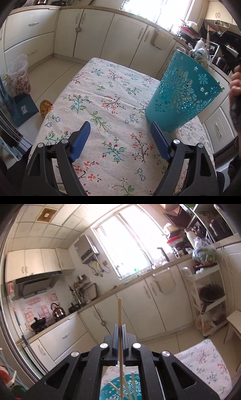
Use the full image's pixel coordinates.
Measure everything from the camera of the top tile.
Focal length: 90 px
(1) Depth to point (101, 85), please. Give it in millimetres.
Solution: approx. 230 millimetres
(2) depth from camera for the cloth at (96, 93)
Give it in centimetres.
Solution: approx. 20.4 centimetres
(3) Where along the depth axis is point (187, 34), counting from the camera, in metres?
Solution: approx. 0.801 metres
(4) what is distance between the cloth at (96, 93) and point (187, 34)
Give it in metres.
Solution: approx. 1.463 metres
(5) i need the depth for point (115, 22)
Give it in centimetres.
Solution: approx. 73.9 centimetres
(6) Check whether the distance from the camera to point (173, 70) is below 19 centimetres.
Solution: yes
